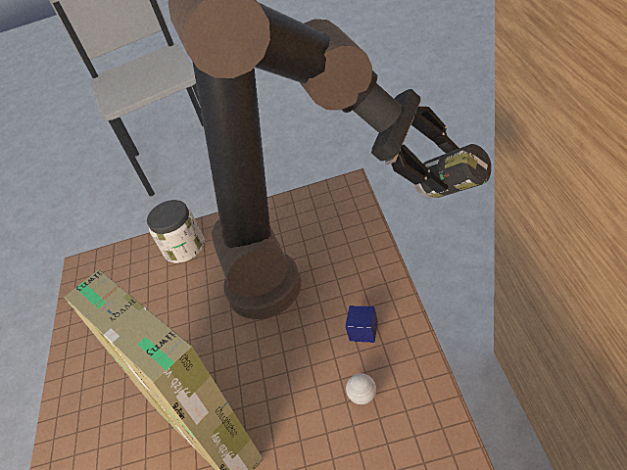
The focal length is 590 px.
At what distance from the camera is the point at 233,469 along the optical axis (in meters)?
0.77

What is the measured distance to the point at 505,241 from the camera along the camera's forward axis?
1.37 m

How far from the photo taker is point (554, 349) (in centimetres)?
125.4

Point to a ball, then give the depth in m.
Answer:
[361,389], 0.813 m

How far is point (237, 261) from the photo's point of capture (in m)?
0.89

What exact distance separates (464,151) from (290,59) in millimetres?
338

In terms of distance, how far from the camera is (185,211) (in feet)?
3.54

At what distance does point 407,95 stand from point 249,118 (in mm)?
310

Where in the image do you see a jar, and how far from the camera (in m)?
(458, 170), 0.955 m

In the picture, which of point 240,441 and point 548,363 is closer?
point 240,441

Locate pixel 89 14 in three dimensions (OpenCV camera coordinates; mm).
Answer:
(-969, -956, 2509)

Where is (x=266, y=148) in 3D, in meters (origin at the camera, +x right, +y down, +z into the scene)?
(-0.222, -0.413, 2.789)

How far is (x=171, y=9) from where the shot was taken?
2.317ft

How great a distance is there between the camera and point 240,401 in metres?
0.88

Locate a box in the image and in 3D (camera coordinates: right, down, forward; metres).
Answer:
[165, 372], at (-0.153, 0.142, 0.601)

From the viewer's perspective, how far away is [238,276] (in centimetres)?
91.1

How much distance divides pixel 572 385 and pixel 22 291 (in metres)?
2.15

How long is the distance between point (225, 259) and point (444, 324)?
1.16m

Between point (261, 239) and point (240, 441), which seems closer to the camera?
point (240, 441)

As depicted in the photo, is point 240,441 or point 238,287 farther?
point 238,287
